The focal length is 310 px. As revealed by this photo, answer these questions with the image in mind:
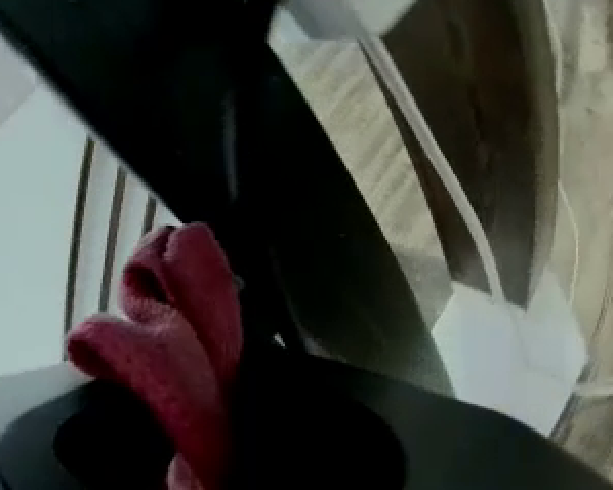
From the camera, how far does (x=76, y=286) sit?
1.212 m

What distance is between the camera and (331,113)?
1.438 metres

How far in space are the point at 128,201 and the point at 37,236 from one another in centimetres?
45.7

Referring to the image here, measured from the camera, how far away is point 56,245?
1101 mm

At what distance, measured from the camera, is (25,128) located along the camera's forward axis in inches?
34.34

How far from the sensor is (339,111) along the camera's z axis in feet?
4.604

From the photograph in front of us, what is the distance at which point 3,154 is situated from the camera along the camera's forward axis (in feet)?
2.766

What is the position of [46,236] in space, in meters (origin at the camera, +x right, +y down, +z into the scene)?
(-1.141, 0.004, 1.062)

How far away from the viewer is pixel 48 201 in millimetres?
1026

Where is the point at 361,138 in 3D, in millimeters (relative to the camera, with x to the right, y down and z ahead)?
(229, -408, 1192)

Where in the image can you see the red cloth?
(181, 359)

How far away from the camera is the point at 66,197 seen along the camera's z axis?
3.518 ft
